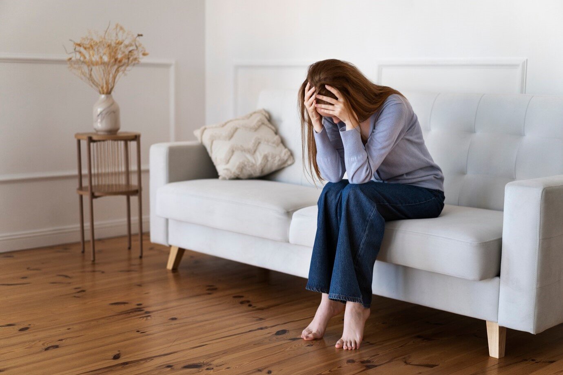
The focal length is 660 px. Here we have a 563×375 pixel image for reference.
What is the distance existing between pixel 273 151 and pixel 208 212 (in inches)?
21.8

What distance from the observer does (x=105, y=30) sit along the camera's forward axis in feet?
12.9

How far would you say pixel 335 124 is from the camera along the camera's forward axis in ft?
7.98

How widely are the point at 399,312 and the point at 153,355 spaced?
1036 millimetres

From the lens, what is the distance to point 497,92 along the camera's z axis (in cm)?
305

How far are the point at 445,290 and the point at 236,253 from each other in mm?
1042

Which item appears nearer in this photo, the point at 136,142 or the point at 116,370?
the point at 116,370

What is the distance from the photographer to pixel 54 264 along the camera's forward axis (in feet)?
11.1

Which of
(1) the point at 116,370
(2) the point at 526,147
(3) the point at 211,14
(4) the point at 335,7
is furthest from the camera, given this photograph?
(3) the point at 211,14

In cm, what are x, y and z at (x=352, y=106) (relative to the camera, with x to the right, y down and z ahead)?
(25, -28, 227)

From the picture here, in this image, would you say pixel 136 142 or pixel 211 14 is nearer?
pixel 136 142

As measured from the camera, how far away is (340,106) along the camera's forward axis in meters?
2.24

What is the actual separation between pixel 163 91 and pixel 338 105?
226 cm

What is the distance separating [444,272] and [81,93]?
255 centimetres

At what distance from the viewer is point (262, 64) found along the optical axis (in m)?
4.12

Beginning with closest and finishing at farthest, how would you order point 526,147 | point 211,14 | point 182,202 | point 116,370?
1. point 116,370
2. point 526,147
3. point 182,202
4. point 211,14

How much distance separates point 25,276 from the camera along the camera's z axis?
3156 mm

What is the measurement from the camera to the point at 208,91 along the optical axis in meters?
4.51

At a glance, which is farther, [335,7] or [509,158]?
[335,7]

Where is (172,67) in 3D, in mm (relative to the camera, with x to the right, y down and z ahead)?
(-711, -789, 4289)

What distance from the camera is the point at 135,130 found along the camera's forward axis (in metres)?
4.14

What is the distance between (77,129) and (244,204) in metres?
1.55

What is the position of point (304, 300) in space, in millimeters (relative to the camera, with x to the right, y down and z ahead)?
(101, 486, 2812)
